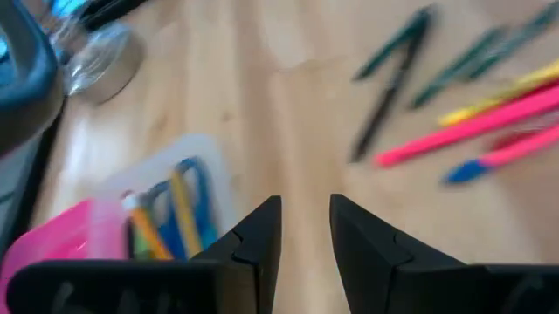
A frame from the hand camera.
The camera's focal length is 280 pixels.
Input: Relative to the gripper, which way, right or left in the camera view, is the long thin pink pencil at [530, 105]'s sideways misalignment? Format: JSON
Output: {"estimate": "right"}
Input: Swinging the camera left or right: which one points it more away from the long thin pink pencil at [530, 105]? Format: JSON
Output: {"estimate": "left"}
